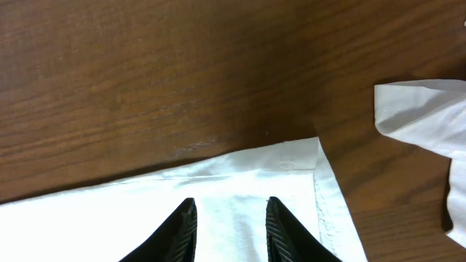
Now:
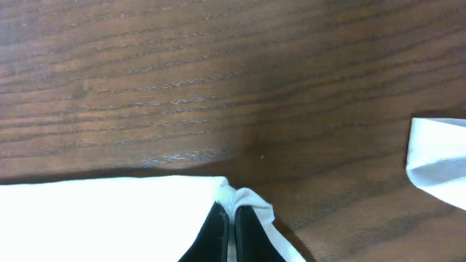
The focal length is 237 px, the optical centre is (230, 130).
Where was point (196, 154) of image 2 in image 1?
[215, 139]
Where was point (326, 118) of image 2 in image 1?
[310, 96]
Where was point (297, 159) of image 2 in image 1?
[293, 130]
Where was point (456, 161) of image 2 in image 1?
[407, 112]
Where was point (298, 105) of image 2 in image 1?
[288, 89]
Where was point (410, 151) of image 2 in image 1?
[376, 110]
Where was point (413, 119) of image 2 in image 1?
[375, 86]
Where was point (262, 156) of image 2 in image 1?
[266, 132]
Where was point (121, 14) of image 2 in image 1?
[139, 39]
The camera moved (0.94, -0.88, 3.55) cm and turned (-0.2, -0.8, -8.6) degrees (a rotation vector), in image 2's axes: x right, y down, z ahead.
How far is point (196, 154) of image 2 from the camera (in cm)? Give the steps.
Same point in image 1: (215, 139)
Lens distortion: small
Corrected for the turn = (215, 139) rotated by (0.2, 0.8, 8.6) degrees = (217, 136)
Disparity in x = 217 - 196 = 21 px
Pixels from centre = 217 - 230 = -13 px
Depth = (focal length * move right - pixels from centre * move ahead) / disparity = (237 * 0.94 - (-13) * 3.55) / 21 = (222.78 - (-46.15)) / 21 = 268.93 / 21 = 12.8 cm
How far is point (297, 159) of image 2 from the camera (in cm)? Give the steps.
Same point in image 1: (293, 130)
Lens distortion: small
Corrected for the turn = (293, 130) rotated by (0.2, 0.8, 8.6) degrees = (296, 139)
Disparity in y = 139 - 159 = -20 px
Pixels from centre = 139 - 130 = 9 px
Depth = (focal length * move down - pixels from centre * move ahead) / disparity = (237 * (-0.88) - 9 * 3.55) / (-20) = (-208.56 - 31.95) / (-20) = -240.51 / (-20) = 12.0 cm
